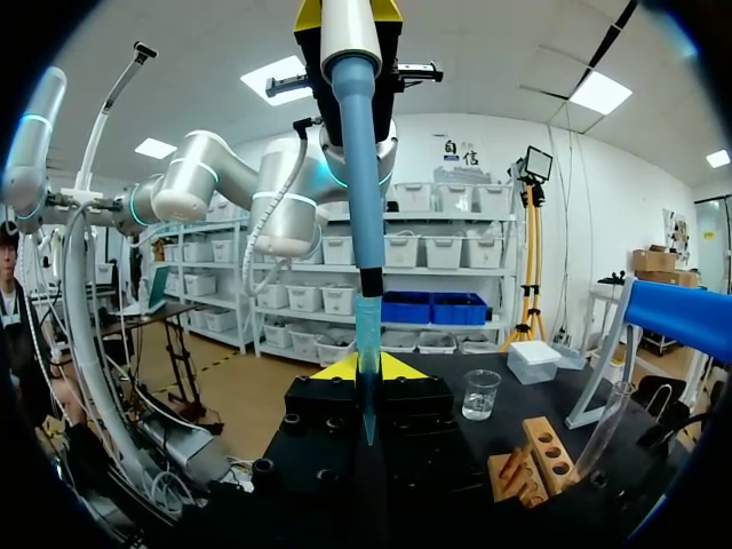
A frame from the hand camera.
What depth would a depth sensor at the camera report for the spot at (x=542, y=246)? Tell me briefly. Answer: Maybe 2.01 meters.
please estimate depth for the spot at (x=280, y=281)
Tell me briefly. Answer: 2.59 meters from the camera.
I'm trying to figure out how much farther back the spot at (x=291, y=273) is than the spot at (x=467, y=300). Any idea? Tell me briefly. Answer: Around 0.52 meters, I think.
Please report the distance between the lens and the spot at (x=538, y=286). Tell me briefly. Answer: 1.64 meters.
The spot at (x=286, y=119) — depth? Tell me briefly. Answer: The spot at (x=286, y=119) sits about 2.33 meters away.
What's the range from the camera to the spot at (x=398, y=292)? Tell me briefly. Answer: Maybe 2.31 meters.
